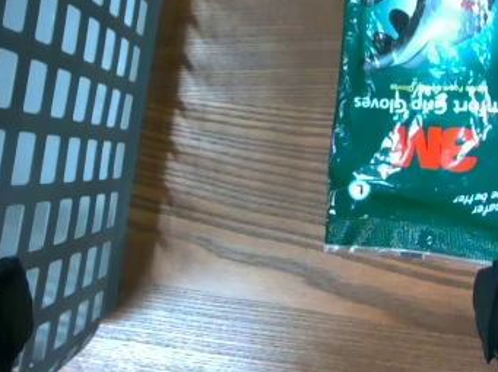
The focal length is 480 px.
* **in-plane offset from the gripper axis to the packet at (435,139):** right 0.123 m; down 0.088 m
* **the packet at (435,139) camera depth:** 0.331 m
